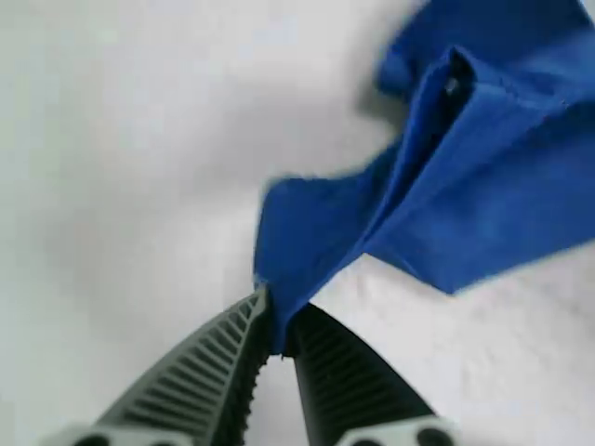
Which of the two, the surface at (17, 81) or the surface at (384, 403), is further from the camera?
a: the surface at (384, 403)
b: the surface at (17, 81)
=> b
Estimate the camera's range to the surface at (72, 420).
a: 61.5 centimetres
b: 32.1 centimetres
=> b
Could you estimate how far the surface at (49, 214) is from the camera?
a: 30.0 centimetres
b: 62.8 centimetres
=> a
I need to know if the surface at (482, 416) is closer than 20 centimetres to the camera.
a: Yes
b: No
=> b
the camera and the surface at (571, 273) more than 50 centimetres apart?
a: No
b: Yes
=> a
